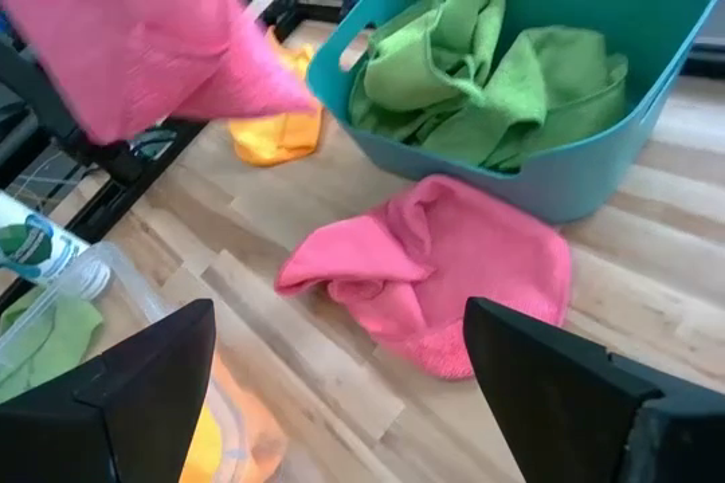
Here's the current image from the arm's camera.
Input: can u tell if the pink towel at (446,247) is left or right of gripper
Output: right
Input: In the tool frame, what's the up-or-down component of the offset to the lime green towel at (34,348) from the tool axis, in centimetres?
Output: down 16.0
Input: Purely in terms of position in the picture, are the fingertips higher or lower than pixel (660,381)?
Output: higher
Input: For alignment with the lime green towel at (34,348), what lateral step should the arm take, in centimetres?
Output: left 24.4
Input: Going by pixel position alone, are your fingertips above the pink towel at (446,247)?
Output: no
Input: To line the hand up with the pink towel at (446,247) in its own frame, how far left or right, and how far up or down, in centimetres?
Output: right 11.3, down 8.2
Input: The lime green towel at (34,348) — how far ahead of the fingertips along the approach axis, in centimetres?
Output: 22.2
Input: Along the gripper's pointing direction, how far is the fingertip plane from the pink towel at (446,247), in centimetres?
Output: 26.0
